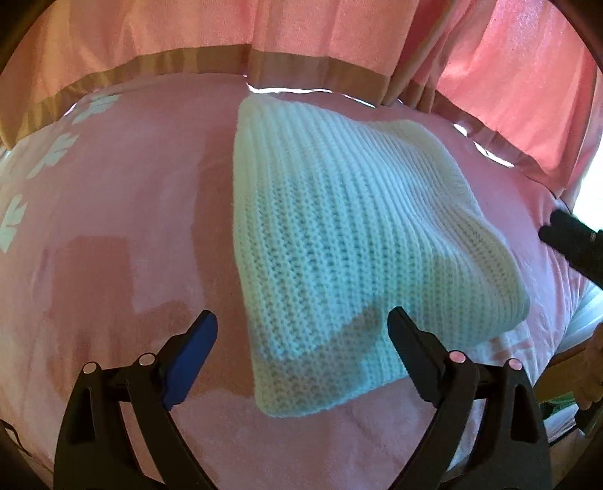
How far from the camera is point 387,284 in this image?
0.412 feet

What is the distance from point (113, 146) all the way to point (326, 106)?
0.343m

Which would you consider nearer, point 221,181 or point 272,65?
point 221,181

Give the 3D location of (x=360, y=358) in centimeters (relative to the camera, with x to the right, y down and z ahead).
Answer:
(3.3, 5.9, 11.2)

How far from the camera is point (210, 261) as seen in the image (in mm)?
174

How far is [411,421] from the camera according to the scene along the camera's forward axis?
135 mm

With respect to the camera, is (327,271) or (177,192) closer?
(327,271)

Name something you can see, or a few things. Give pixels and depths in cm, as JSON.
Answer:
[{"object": "white ribbed knit garment", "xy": [338, 234], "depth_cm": 12.6}, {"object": "pink bedspread", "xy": [124, 226], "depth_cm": 17.0}]

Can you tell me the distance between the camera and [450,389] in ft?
0.171

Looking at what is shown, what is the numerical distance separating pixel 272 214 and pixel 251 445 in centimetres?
15.3

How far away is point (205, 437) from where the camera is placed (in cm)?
10.7

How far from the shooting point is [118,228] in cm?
16.8

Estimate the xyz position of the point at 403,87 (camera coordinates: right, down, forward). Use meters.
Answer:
(0.215, -0.332, 0.366)

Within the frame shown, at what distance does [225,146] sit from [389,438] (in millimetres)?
333

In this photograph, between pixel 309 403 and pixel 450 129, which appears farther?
pixel 450 129

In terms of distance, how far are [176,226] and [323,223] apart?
0.433 ft

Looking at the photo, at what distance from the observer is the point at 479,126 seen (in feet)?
1.406

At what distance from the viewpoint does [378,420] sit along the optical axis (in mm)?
134
